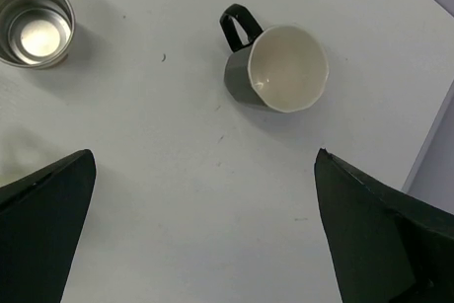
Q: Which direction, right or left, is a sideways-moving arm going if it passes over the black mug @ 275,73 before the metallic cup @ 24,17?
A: Left
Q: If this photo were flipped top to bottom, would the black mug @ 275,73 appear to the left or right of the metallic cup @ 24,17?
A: Right
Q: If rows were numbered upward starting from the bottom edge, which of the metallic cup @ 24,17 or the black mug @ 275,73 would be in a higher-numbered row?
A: The metallic cup
